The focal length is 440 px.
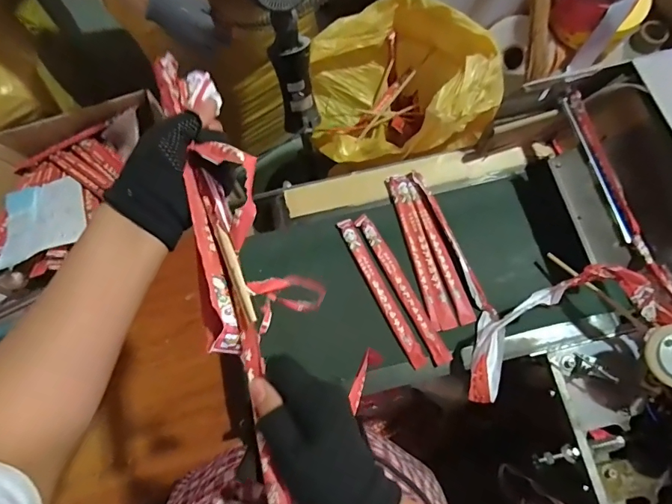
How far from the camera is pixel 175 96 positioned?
0.398 metres

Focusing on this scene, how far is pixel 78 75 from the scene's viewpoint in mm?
1190

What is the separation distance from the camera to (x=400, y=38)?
0.953 m

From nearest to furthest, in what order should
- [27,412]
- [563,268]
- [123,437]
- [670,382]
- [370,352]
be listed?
[27,412] → [370,352] → [670,382] → [563,268] → [123,437]

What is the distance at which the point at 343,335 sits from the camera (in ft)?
2.780

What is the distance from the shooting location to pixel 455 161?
0.870 meters

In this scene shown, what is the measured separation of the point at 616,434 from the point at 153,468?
0.838 metres

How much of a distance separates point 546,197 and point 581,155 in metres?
0.088

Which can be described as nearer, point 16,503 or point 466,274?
point 16,503

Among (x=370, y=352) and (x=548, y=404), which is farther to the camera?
(x=548, y=404)

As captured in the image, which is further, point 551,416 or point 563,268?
point 551,416

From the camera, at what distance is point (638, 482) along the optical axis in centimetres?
68.3

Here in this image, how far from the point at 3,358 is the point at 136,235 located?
0.407 ft

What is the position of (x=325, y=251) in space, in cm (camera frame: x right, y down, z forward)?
(-2.1, -0.1, 84.7)

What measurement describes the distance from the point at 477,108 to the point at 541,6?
64.2cm

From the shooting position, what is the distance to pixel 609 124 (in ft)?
2.637

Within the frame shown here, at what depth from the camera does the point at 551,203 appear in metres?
0.796

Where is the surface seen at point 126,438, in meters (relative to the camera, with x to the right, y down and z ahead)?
(-0.407, 0.362, 0.846)

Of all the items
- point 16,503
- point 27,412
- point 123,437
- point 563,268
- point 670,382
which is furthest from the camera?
point 123,437

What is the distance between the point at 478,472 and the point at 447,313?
0.655m

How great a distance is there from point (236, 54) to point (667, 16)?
153.8cm

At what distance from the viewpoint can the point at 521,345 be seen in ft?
2.524

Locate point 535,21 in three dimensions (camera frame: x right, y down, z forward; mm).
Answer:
(570, -659, 1245)
